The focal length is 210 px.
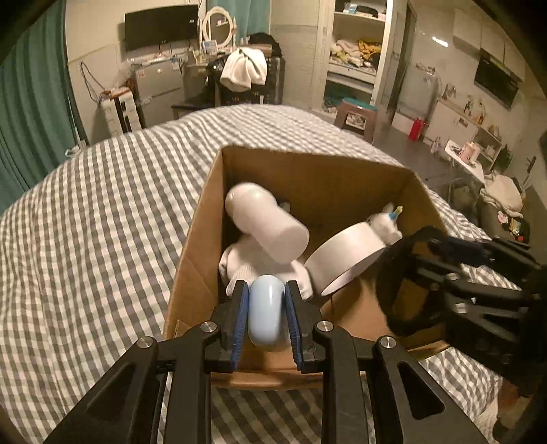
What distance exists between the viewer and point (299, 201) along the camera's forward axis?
0.23 m

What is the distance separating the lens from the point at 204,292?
0.14m

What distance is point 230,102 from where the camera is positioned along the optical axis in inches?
44.25

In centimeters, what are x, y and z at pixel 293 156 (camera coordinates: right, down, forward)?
(2.6, -7.3, 18.7)

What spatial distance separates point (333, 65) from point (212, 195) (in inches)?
96.49

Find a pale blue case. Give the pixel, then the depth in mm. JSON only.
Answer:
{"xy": [266, 313], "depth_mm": 98}

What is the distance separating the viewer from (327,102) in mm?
2044

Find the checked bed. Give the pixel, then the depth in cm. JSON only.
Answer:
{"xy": [103, 212], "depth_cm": 22.3}

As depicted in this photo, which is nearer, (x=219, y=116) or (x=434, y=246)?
(x=434, y=246)

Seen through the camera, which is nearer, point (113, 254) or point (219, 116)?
point (113, 254)

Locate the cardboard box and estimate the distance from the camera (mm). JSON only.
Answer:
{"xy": [318, 178], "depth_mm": 205}

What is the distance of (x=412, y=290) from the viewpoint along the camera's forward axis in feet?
0.60

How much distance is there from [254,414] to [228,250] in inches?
6.12

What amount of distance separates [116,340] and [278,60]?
8.651 feet

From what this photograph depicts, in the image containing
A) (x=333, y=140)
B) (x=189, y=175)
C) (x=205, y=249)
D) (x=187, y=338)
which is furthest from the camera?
(x=333, y=140)

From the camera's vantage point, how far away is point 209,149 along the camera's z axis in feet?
1.13

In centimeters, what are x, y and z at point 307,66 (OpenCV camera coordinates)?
(47.1, -189.9, 179.6)

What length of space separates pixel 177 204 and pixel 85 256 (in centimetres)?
14.5

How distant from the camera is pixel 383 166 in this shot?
0.19 m

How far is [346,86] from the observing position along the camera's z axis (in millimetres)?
1758
